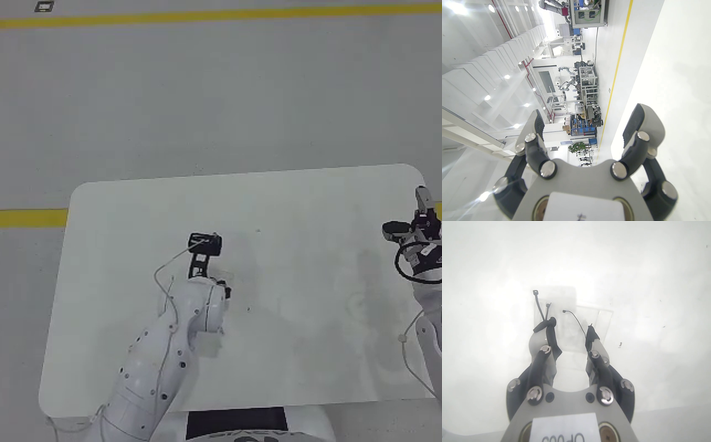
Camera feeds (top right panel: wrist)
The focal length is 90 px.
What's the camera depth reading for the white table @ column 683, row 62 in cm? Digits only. 20
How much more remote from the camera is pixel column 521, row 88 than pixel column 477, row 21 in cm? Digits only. 233
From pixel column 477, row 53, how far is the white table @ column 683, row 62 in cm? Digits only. 476
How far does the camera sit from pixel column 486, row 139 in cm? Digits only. 391
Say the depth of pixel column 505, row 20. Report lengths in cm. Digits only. 358
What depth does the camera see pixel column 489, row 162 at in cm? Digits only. 431
